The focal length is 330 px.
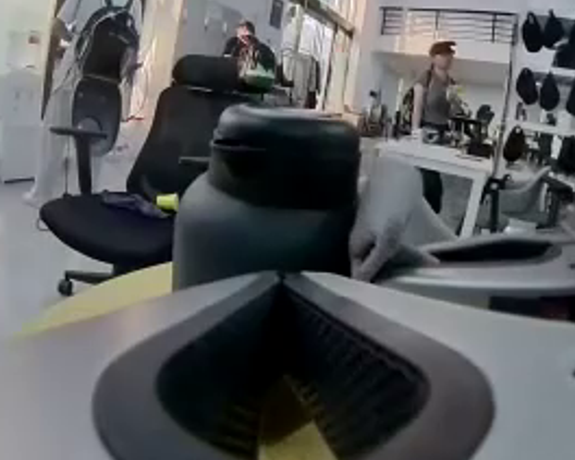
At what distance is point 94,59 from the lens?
4.969 ft

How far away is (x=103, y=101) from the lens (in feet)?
5.455

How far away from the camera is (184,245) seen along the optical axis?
0.658 ft

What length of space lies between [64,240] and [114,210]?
233 mm

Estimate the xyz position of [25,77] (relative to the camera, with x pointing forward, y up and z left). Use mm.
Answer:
(1889, 992, 2009)

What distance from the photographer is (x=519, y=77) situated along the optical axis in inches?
75.15

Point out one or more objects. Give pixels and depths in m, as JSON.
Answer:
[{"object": "kettle", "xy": [266, 192], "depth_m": 0.172}]

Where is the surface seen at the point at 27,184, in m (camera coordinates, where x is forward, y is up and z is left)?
(2.228, 0.220, 2.058)

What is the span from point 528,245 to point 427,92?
95.02 inches

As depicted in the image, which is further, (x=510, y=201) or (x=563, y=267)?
(x=510, y=201)

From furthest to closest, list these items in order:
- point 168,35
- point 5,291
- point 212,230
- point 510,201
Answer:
point 168,35 → point 510,201 → point 5,291 → point 212,230

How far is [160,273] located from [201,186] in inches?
9.13

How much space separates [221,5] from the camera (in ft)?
9.632

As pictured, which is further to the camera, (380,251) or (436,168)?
(436,168)

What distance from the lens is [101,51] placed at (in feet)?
4.964

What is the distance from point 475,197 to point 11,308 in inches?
84.63

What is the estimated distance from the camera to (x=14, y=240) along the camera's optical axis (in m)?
1.593

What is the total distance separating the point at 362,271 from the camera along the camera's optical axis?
15.9 cm
